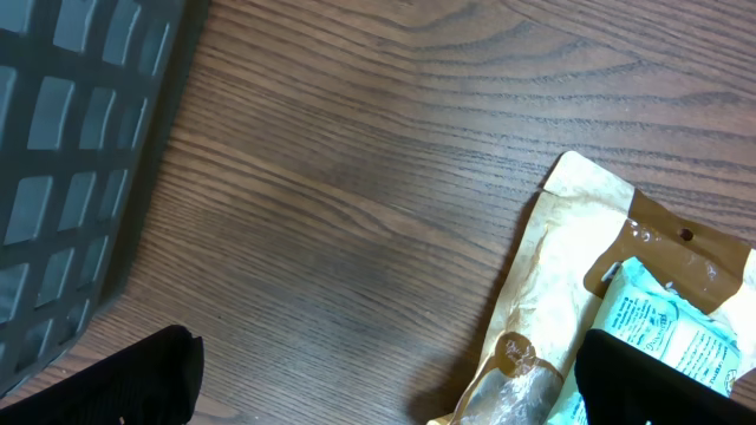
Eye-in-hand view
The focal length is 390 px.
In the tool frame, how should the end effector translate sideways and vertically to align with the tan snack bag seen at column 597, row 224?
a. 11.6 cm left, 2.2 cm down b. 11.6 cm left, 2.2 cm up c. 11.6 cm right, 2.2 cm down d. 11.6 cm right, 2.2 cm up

c

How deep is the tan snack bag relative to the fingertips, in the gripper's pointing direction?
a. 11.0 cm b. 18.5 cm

a

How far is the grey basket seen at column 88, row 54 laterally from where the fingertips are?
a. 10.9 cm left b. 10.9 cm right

a

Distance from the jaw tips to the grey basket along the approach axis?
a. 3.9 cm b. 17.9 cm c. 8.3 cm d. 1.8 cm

c

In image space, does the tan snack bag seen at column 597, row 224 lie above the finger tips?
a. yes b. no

a

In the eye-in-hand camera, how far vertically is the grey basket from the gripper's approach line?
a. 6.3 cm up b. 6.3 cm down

a

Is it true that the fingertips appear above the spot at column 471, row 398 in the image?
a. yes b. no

a

